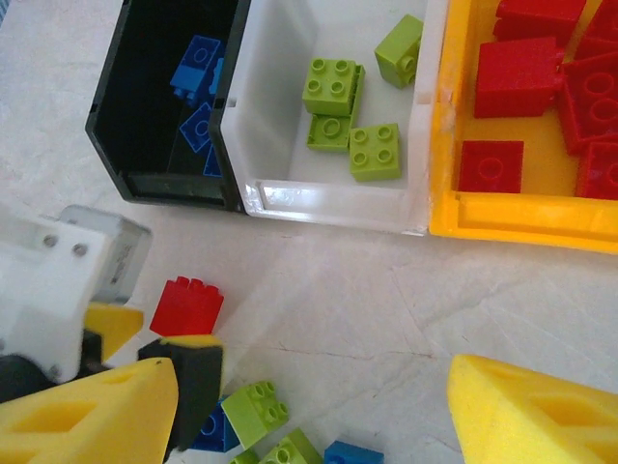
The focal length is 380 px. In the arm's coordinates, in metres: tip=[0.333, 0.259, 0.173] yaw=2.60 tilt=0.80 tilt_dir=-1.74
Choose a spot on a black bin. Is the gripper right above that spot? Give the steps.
Black bin: at (154, 184)
Spot straight below the gripper: (400, 354)
Offset right in the image ≈ -0.172 m
Offset up in the image ≈ 0.127 m
Image right, in the arm's axes = (cos(yaw), sin(yaw)) = (cos(2.60), sin(2.60)) = (-0.857, 0.516)
Image up, in the arm's axes = (-sin(yaw), cos(yaw)) = (-0.516, -0.857)
Move = offset right × image right + offset up × image up = -0.172 × (-0.857, 0.516) + 0.127 × (-0.516, -0.857) = (0.082, -0.198) m
Goal = tip + move = (0.333, 0.259) + (0.082, -0.198) = (0.415, 0.061) m
Distance to move = √(0.082² + (-0.198)²) = 0.214 m
Lined up (within 0.02 m)? 0.214 ≥ 0.02, so no
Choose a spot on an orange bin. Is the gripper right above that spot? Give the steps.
Orange bin: at (521, 227)
Spot straight below the gripper: (400, 354)
Offset right in the image ≈ 0.072 m
Offset up in the image ≈ 0.063 m
Image right, in the arm's axes = (cos(yaw), sin(yaw)) = (cos(2.60), sin(2.60)) = (-0.857, 0.516)
Image up, in the arm's axes = (-sin(yaw), cos(yaw)) = (-0.516, -0.857)
Move = offset right × image right + offset up × image up = 0.072 × (-0.857, 0.516) + 0.063 × (-0.516, -0.857) = (-0.094, -0.017) m
Goal = tip + move = (0.333, 0.259) + (-0.094, -0.017) = (0.239, 0.242) m
Distance to move = √((-0.094)² + (-0.017)²) = 0.096 m
Lined up (within 0.02 m)? 0.096 ≥ 0.02, so no
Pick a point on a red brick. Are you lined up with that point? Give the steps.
Red brick: at (187, 305)
Spot straight below the gripper: (400, 354)
Offset right in the image ≈ -0.139 m
Offset up in the image ≈ 0.033 m
Image right, in the arm's axes = (cos(yaw), sin(yaw)) = (cos(2.60), sin(2.60)) = (-0.857, 0.516)
Image up, in the arm's axes = (-sin(yaw), cos(yaw)) = (-0.516, -0.857)
Move = offset right × image right + offset up × image up = -0.139 × (-0.857, 0.516) + 0.033 × (-0.516, -0.857) = (0.102, -0.100) m
Goal = tip + move = (0.333, 0.259) + (0.102, -0.100) = (0.435, 0.159) m
Distance to move = √(0.102² + (-0.100)²) = 0.143 m
Lined up (within 0.02 m)? 0.143 ≥ 0.02, so no
